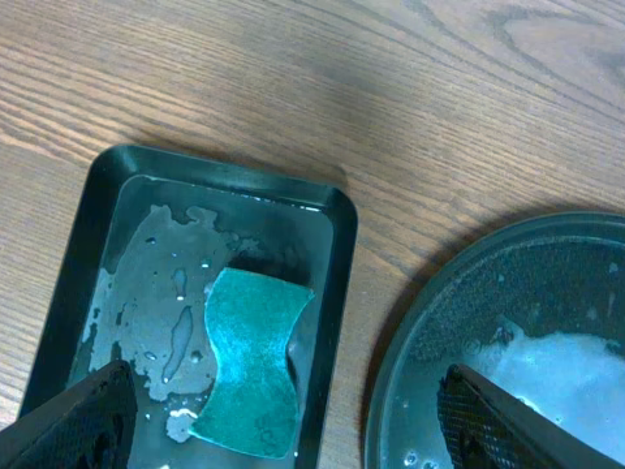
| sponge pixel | column 253, row 352 |
